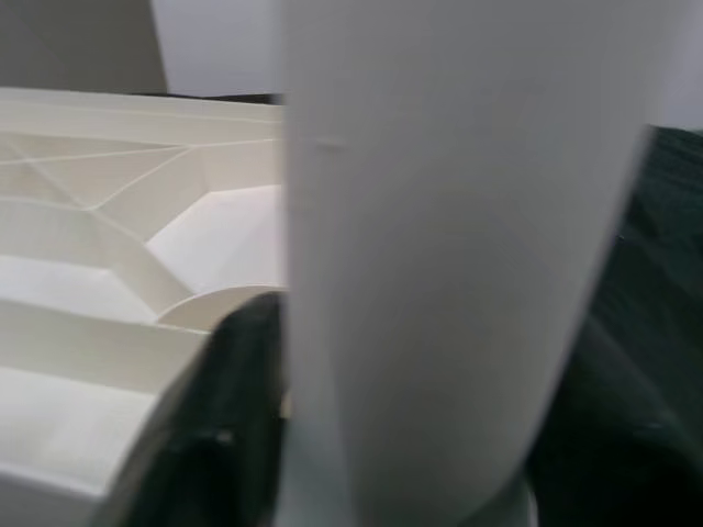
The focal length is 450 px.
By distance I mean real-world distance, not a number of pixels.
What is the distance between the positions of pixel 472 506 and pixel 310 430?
0.025m

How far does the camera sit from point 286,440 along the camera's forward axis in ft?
0.221

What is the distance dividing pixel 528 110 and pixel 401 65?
0.050 feet

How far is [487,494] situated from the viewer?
60 mm

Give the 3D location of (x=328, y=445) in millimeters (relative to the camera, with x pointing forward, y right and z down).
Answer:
(62, -3, 26)

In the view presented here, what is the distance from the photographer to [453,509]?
0.197ft

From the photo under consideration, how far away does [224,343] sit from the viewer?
0.068 meters

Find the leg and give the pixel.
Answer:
(441,240)

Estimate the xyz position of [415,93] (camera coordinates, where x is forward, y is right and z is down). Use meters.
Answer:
(0.050, 0.007, -0.018)

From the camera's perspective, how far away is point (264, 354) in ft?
0.217

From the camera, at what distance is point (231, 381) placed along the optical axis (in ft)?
0.203

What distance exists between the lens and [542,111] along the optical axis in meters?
0.050

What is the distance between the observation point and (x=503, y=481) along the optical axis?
0.060m
